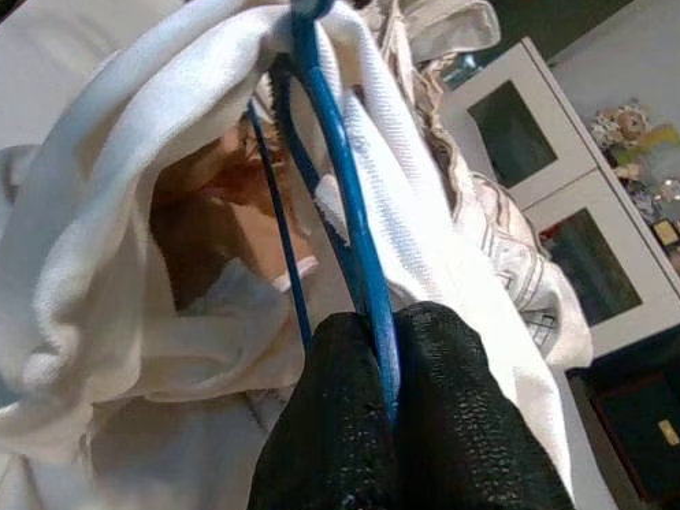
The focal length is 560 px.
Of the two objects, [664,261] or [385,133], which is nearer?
[385,133]

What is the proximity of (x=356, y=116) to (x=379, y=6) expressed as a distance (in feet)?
1.94

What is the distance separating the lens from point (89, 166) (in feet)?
0.37

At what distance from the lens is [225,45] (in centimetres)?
10.8

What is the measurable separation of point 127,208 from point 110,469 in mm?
127

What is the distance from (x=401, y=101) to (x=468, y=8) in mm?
570

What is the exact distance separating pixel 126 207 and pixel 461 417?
0.253ft

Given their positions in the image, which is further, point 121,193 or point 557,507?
point 121,193

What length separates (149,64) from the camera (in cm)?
11.4

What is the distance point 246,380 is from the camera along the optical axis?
0.21 metres

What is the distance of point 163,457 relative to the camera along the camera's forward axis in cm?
21.0

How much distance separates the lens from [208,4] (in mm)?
118

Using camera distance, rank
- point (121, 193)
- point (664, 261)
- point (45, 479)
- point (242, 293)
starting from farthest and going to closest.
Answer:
1. point (664, 261)
2. point (242, 293)
3. point (45, 479)
4. point (121, 193)

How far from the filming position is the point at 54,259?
107 mm

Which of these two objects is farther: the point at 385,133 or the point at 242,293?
the point at 242,293

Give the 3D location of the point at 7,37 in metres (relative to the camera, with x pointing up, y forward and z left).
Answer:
(0.104, 0.263, 0.160)

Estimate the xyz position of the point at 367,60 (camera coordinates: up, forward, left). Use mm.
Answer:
(41, 116, -6)

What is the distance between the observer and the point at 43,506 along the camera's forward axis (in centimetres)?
15.7

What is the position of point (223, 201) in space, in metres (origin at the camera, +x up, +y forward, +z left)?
(0.024, 0.251, 0.054)

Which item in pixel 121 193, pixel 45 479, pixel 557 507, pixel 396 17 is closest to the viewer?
pixel 557 507

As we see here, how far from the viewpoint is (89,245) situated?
0.11 m

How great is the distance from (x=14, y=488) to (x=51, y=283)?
8.3cm

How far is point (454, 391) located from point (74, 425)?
13.6 cm
